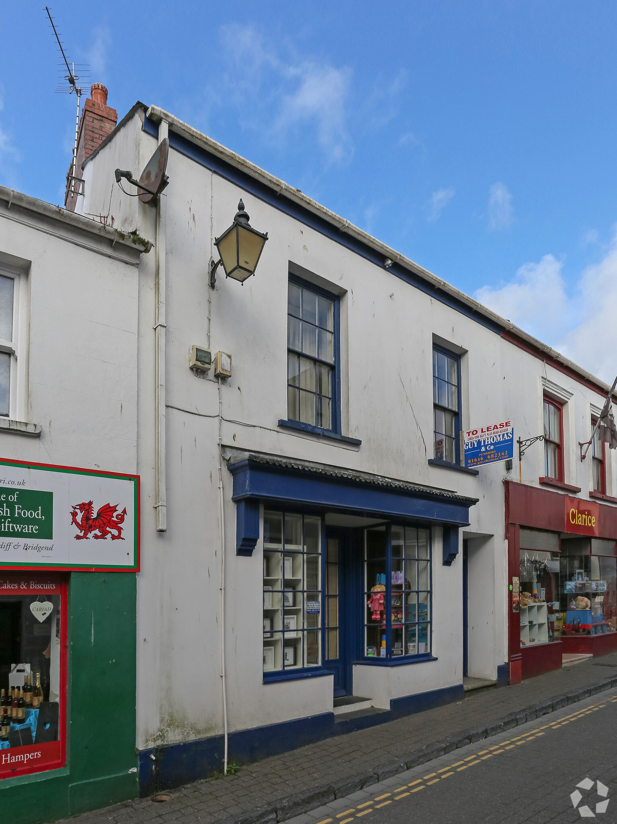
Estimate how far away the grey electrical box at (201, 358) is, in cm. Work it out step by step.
Edge pixels: (199, 346), (199, 370)
Actual span ≈ 26.0 cm
Apparent span = 370 - 346 = 24 px
Focal length ≈ 710 px
Distance = focal length * actual span / apparent span = 710 * 26.0 / 24 = 769.2 cm
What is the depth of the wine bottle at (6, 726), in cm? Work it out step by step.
Edge pixels: (6, 708), (3, 741)
Actual span ≈ 26.8 cm
Apparent span = sqrt((6 - 3)^2 + (741 - 708)^2) = 33 px
Distance = focal length * actual span / apparent span = 710 * 26.8 / 33 = 576.6 cm
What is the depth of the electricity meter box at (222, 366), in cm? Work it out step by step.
Edge pixels: (222, 351), (222, 377)
Actual span ≈ 28.7 cm
Apparent span = 377 - 351 = 26 px
Distance = focal length * actual span / apparent span = 710 * 28.7 / 26 = 783.7 cm
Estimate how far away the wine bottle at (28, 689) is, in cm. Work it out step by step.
Edge pixels: (27, 674), (27, 708)
Actual span ≈ 28.2 cm
Apparent span = 708 - 674 = 34 px
Distance = focal length * actual span / apparent span = 710 * 28.2 / 34 = 588.9 cm
